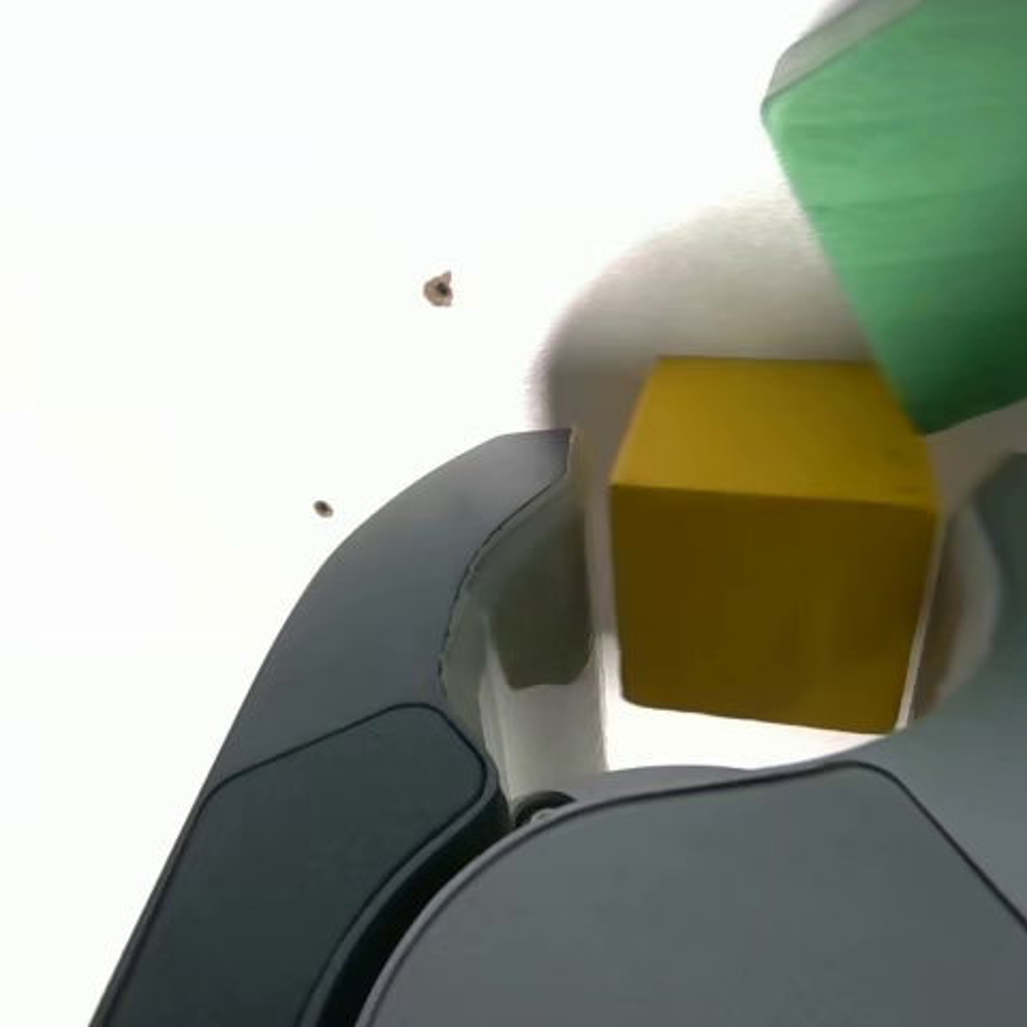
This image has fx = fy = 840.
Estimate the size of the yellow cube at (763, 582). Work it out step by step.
Physical size ≈ 5.4 cm
Endpoints: (748, 716), (790, 361)
Size in the image = √((790 − 748)² + (716 − 361)²) = 357 px
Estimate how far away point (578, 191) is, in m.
0.126
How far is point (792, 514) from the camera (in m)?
0.099
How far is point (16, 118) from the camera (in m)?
0.140
